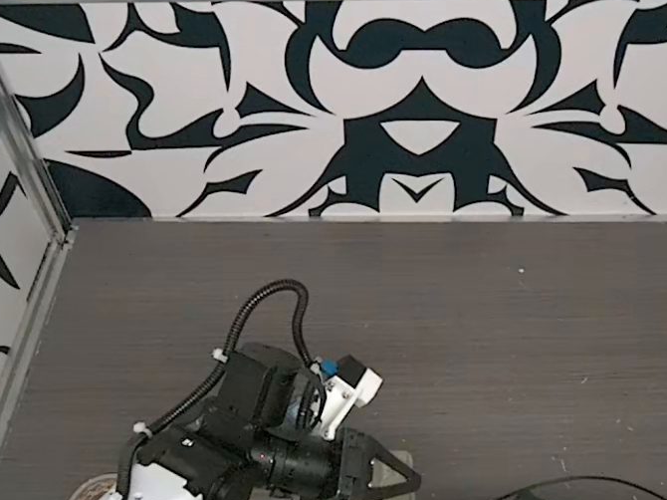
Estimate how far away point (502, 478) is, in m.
0.95
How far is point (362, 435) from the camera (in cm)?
71.1
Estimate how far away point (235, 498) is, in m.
0.62
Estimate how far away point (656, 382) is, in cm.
104.7
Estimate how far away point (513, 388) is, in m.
1.03
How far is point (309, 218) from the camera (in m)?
1.28
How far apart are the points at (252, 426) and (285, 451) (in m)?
0.06
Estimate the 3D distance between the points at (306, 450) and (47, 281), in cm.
72.7
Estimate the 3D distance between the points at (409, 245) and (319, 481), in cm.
60.9
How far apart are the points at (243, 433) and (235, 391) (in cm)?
3.6
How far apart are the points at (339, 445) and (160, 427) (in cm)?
16.1
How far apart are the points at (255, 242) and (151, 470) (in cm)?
68.5
